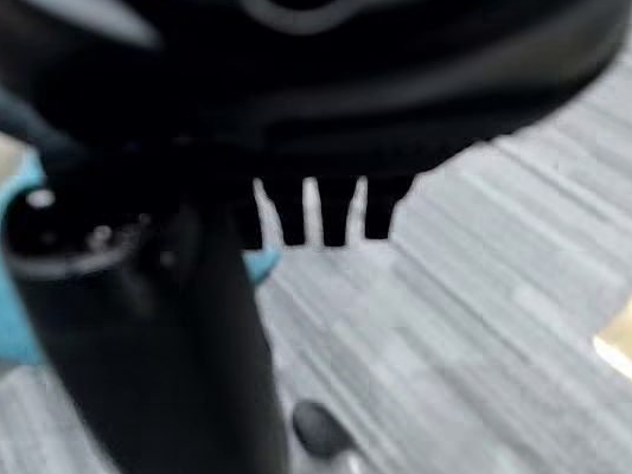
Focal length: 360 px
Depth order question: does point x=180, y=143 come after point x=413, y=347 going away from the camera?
No.
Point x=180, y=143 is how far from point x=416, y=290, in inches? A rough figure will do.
Around 25 inches.
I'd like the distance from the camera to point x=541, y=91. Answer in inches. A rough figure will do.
Around 2 inches.
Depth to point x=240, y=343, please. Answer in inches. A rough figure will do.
Around 3 inches.
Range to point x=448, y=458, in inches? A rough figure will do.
Around 22 inches.
